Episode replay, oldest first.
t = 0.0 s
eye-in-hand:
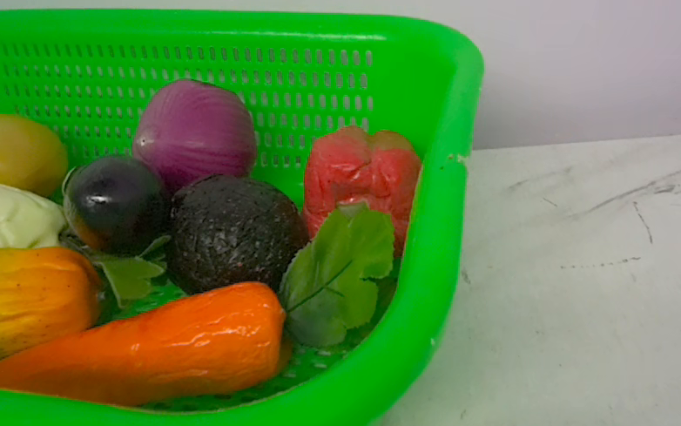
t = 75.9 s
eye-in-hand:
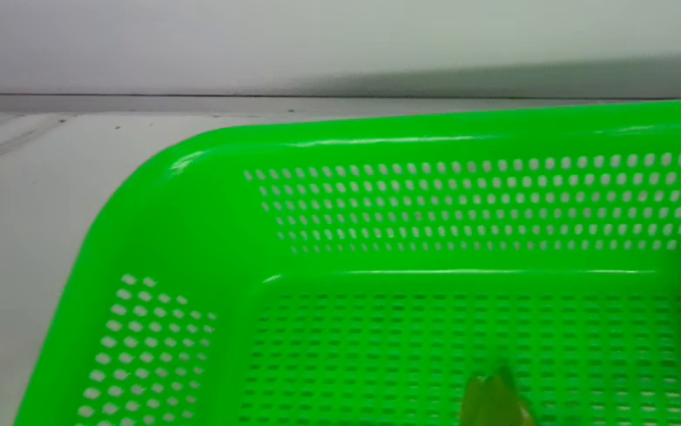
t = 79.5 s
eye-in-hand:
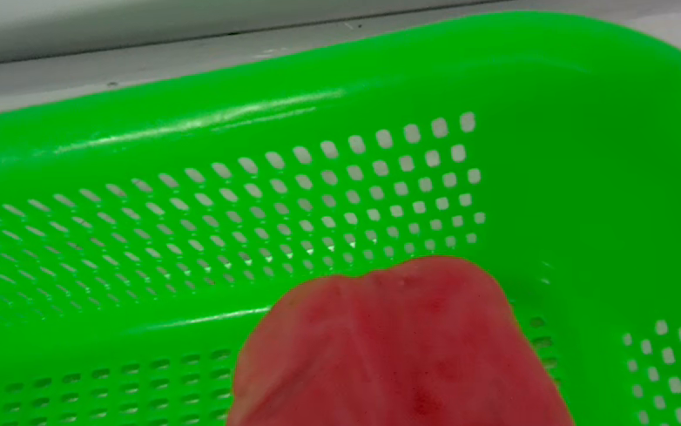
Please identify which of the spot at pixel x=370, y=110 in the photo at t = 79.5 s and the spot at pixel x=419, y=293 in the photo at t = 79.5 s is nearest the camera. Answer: the spot at pixel x=419, y=293 in the photo at t = 79.5 s
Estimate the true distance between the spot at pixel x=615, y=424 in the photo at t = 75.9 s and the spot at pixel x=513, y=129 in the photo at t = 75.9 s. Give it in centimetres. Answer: 14.4 cm
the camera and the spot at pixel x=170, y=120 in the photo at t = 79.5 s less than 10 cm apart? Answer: no
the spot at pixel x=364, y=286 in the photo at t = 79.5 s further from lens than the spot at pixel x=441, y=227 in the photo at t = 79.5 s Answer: no
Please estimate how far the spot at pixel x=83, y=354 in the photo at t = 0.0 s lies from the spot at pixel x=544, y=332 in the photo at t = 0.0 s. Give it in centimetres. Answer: 19.3 cm
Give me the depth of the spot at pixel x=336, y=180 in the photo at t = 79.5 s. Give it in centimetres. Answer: 16.7 cm
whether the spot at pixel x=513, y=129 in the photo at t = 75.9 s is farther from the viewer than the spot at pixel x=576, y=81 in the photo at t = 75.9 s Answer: no
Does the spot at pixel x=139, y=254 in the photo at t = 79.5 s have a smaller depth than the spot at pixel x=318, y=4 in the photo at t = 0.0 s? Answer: yes
